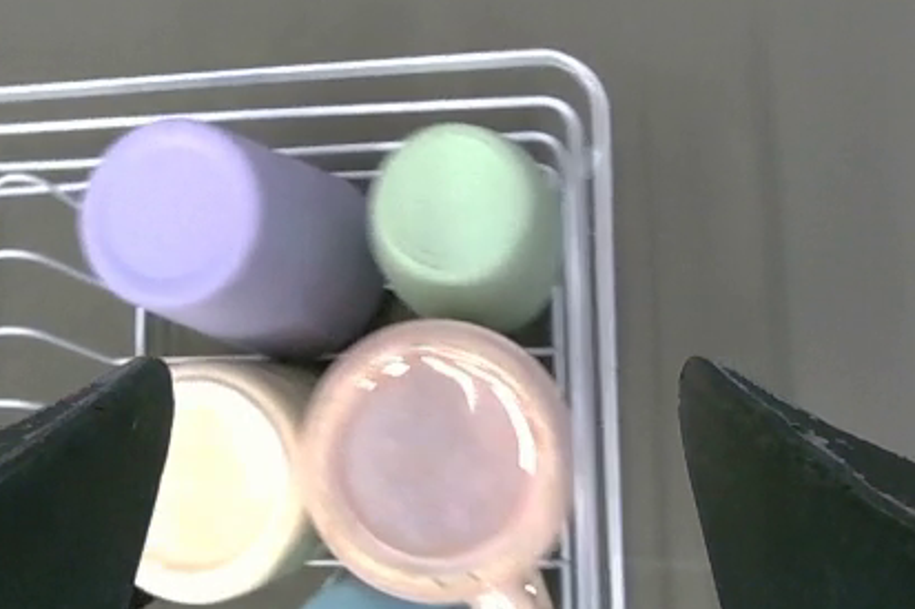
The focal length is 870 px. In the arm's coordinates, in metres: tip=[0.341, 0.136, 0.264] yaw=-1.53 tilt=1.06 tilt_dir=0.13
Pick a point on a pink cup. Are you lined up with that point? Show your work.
Pink cup: at (435, 461)
Spot straight below the gripper: (487, 393)
Gap right in the image ≈ -0.016 m
Gap up in the image ≈ -0.020 m
Image right, in the arm's axes = (cos(yaw), sin(yaw)) = (cos(-1.53), sin(-1.53)) = (0.041, -0.999)
Image up, in the arm's axes = (-sin(yaw), cos(yaw)) = (0.999, 0.041)
Move = gap right * image right + gap up * image up = -0.016 * (0.041, -0.999) + (-0.020) * (0.999, 0.041) = (-0.021, 0.015) m
Target = tip + move = (0.341, 0.136) + (-0.021, 0.015) = (0.320, 0.151) m
Length of the move = sqrt((-0.021)^2 + 0.015^2) = 0.026 m
Lined up (within 0.02 m)? 0.026 >= 0.02, so no
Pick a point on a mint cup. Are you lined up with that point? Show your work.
Mint cup: at (464, 224)
Spot straight below the gripper: (487, 393)
Gap right in the image ≈ -0.008 m
Gap up in the image ≈ 0.053 m
Image right, in the arm's axes = (cos(yaw), sin(yaw)) = (cos(-1.53), sin(-1.53)) = (0.041, -0.999)
Image up, in the arm's axes = (-sin(yaw), cos(yaw)) = (0.999, 0.041)
Move = gap right * image right + gap up * image up = -0.008 * (0.041, -0.999) + 0.053 * (0.999, 0.041) = (0.053, 0.010) m
Target = tip + move = (0.341, 0.136) + (0.053, 0.010) = (0.394, 0.146) m
Length of the move = sqrt(0.053^2 + 0.010^2) = 0.054 m
Lined up (within 0.02 m)? 0.054 >= 0.02, so no
